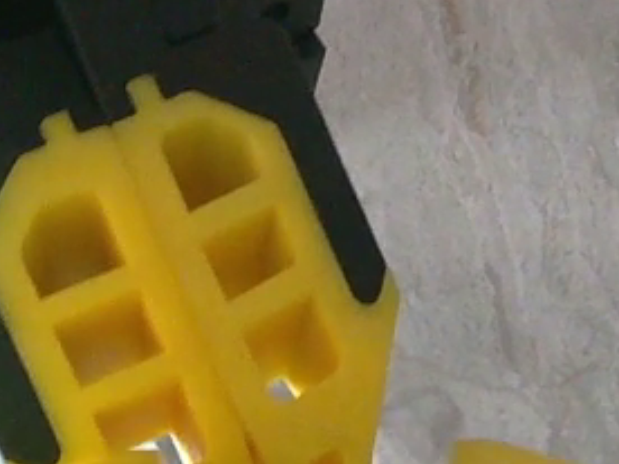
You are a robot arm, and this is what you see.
Query: What's the range from the camera to the spot at pixel (48, 101)? In centimetres, please. A rough figure will do. Tell me briefly.
Result: 10 centimeters or so.
Query: please estimate depth for the spot at pixel (135, 54)
In centimetres, please. A rough figure will do. Tell me briefly.
Result: 11 centimeters.
Query: For this image, determine the depth of the spot at pixel (303, 258). In centimetres, please. A rough figure will do. Tell me briefly.
Result: It's roughly 11 centimeters from the lens.
Query: Compared to the spot at pixel (205, 34), how much farther from the lens is the spot at pixel (368, 16)? In centimetres, please. A rough figure will do. Tell me briefly.
Result: About 33 centimeters further away.
